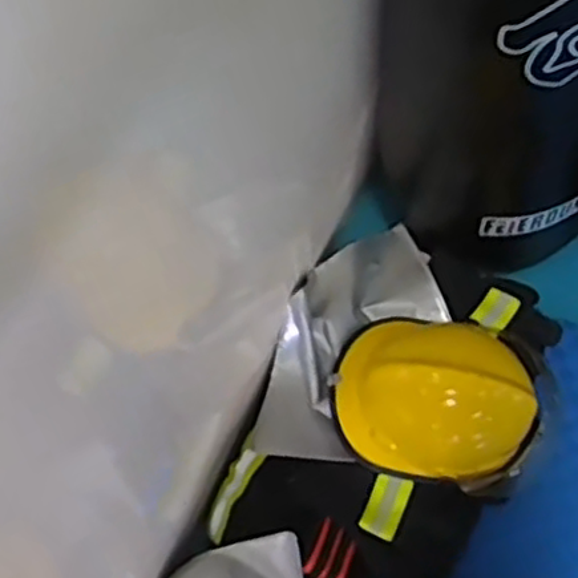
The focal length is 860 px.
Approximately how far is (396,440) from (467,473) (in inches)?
4.70

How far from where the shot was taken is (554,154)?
124.8 centimetres

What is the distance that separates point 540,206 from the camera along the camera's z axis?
1.343 m

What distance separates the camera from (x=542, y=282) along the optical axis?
1461mm

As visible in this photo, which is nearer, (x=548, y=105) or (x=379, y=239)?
(x=548, y=105)

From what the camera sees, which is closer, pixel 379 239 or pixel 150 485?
pixel 150 485

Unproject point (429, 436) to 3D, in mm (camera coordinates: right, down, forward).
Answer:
(204, 214, 1221)

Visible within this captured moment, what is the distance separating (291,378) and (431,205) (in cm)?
34.7

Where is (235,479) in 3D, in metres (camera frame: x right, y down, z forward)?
(-0.083, 0.296, 1.311)

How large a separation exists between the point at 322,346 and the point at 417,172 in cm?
30.3

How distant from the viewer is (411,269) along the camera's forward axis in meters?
1.397

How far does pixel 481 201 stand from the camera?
4.367ft

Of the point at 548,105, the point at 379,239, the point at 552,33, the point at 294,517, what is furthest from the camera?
the point at 379,239

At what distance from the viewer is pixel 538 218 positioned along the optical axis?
1314 mm

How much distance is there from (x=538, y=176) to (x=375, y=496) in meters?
0.533

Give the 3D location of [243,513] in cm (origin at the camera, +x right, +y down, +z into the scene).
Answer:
(-7.0, 34.5, 128.8)

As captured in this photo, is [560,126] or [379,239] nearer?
[560,126]

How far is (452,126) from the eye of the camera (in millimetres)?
1165

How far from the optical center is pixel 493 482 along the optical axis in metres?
1.267

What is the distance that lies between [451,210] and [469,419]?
0.339 metres

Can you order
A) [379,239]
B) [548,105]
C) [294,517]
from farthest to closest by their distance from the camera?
[379,239], [294,517], [548,105]

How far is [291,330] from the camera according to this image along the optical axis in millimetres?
1337

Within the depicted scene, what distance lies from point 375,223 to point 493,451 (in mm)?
522
